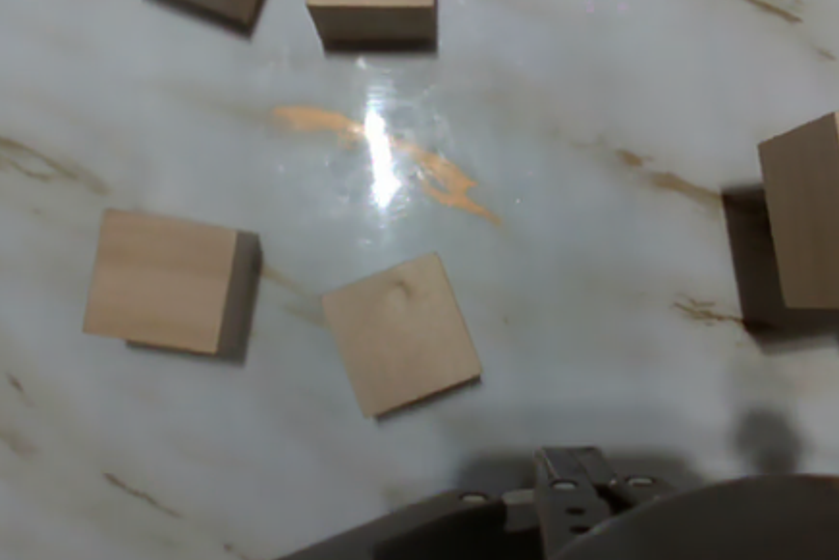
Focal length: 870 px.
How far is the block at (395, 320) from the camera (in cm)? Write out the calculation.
Real size ≈ 4.9 cm
Edges: (378, 275), (424, 396)
Size in the image = √((424 − 378)² + (396 − 275)²) = 129 px
Distance from the camera = focal length × real size / size in the image = 870 × 4.9 / 129 = 33.0 cm
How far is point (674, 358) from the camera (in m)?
0.376
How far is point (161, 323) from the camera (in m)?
0.327
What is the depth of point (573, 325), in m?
0.376
